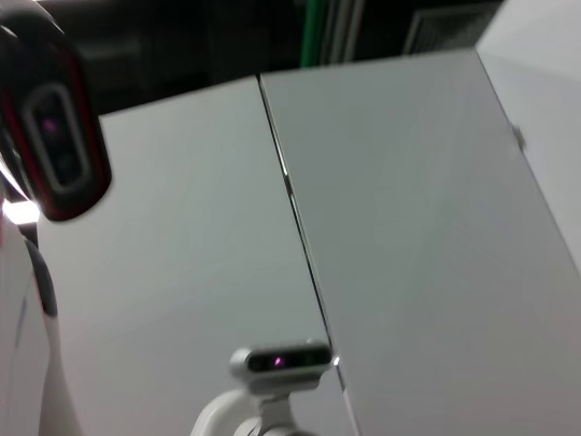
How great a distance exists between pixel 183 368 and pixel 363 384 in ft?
0.809

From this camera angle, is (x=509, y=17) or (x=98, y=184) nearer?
(x=98, y=184)

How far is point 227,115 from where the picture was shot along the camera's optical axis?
110.0 centimetres

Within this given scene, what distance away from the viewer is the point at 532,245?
39.29 inches

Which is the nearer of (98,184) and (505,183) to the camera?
(98,184)

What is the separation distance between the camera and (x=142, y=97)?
291.0 cm

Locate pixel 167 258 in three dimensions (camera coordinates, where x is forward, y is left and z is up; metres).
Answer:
(0.979, 0.183, -0.061)

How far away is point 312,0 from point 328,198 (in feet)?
6.736

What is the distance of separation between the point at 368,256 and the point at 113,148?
0.445m

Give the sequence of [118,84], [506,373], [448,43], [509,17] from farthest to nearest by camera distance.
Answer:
[448,43]
[118,84]
[509,17]
[506,373]

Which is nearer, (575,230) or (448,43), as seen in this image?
(575,230)

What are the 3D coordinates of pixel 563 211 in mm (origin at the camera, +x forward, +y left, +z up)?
(1013, -427, 10)

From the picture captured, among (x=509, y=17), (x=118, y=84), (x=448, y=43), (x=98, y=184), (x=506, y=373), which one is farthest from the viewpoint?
(x=448, y=43)

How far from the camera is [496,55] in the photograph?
1162mm

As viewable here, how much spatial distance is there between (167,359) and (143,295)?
0.341 feet

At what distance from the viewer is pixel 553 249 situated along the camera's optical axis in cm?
99.6

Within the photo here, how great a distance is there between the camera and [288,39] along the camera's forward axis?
3021mm

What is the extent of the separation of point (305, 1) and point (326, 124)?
6.451 feet

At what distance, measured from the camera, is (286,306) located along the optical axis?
0.942 meters

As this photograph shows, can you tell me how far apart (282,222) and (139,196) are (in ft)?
0.744

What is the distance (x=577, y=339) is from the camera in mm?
921

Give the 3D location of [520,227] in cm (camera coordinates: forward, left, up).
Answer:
(101.3, -36.0, -1.5)

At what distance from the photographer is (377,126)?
1.100 m
